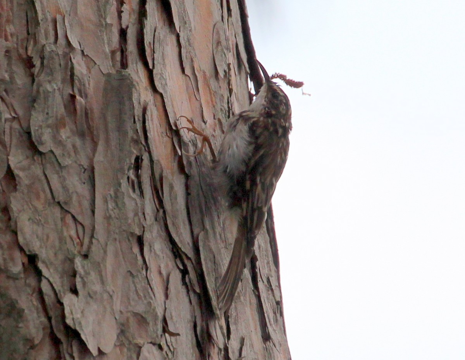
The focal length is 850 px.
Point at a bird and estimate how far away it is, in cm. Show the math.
Location: (250, 174)
Edges: (224, 312), (265, 70)
Size in the image = √((265 − 224)² + (312 − 70)²) = 245 px
True size ≈ 12.3 cm
Distance = focal length × true size / size in the image = 850 × 12.3 / 245 = 42.7 cm
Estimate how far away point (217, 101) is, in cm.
40.0
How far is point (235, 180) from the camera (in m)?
0.420
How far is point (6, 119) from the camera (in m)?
0.295
